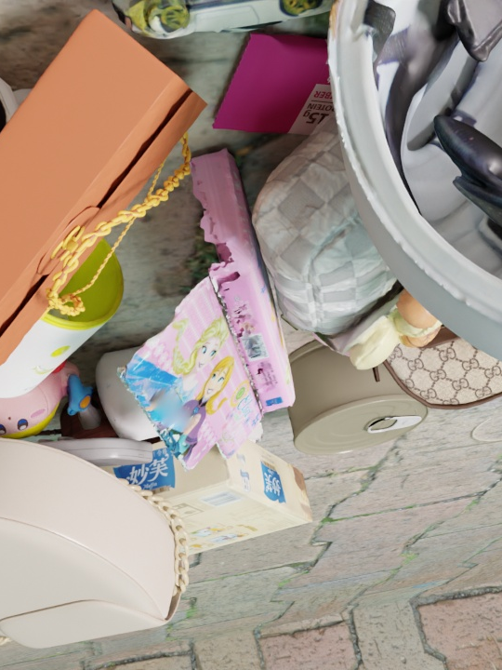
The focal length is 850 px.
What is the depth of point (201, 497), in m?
0.743
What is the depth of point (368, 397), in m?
0.765
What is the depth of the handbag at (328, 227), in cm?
49.5
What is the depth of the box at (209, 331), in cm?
56.6
